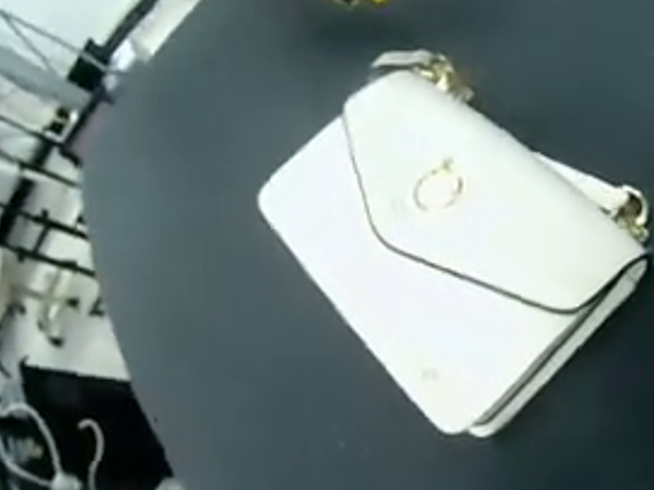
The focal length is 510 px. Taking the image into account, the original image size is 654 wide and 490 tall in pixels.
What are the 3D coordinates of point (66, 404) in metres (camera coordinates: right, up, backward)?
(-0.724, -0.381, -1.206)

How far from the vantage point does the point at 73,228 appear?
1800 millimetres

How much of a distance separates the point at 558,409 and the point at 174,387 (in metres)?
0.320

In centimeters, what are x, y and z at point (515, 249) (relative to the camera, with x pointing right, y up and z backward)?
(8.8, -0.1, -22.9)

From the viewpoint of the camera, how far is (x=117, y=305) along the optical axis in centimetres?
52.3

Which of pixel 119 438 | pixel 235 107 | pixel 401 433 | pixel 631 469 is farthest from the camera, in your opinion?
pixel 119 438

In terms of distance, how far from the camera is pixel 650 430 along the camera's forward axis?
0.680 feet

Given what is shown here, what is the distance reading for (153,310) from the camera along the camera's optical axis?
0.476 m

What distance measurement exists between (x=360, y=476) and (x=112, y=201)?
470 mm

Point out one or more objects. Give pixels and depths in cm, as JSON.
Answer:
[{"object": "bag", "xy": [459, 261], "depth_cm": 24.0}]

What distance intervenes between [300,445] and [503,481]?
14.3 centimetres

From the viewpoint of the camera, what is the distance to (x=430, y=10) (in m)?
0.398

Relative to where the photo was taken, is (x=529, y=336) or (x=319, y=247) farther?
(x=319, y=247)

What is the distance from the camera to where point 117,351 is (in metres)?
1.892

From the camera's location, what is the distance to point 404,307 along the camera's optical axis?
0.255 m

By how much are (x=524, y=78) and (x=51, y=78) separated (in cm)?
186.2

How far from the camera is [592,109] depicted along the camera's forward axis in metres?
0.286

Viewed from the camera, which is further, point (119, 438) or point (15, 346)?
point (15, 346)
